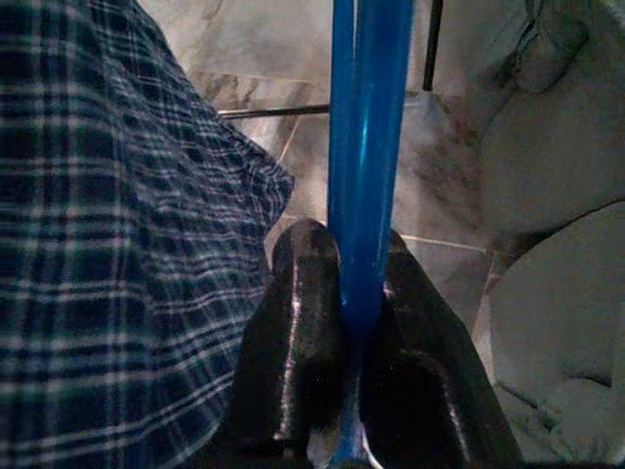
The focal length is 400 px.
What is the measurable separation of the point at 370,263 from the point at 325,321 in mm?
12

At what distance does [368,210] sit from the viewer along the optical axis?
0.061 meters

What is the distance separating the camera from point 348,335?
66 millimetres

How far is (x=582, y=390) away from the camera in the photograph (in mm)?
352

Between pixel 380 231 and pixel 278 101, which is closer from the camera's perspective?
pixel 380 231

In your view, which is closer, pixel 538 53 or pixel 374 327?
pixel 374 327

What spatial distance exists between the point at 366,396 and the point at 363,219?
0.030 metres

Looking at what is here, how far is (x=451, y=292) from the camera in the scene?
718mm

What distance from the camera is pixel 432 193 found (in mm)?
759

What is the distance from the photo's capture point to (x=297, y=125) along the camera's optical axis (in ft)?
2.789

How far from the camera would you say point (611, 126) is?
352 millimetres

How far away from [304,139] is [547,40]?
509 mm

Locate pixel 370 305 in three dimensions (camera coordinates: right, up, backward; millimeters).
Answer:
(10, -12, -65)

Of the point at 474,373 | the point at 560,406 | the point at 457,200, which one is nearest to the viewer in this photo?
the point at 474,373

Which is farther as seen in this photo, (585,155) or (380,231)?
(585,155)

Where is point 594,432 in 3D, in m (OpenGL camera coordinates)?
(0.222, -0.159, -0.311)

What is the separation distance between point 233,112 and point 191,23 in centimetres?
26.3

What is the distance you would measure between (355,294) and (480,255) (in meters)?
0.722

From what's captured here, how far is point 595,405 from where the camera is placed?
1.064ft

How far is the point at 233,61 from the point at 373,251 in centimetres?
93.5

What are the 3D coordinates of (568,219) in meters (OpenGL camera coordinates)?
(0.287, 0.012, -0.440)

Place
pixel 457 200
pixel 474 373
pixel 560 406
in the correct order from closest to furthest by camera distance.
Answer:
pixel 474 373, pixel 560 406, pixel 457 200

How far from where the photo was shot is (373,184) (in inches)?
2.38
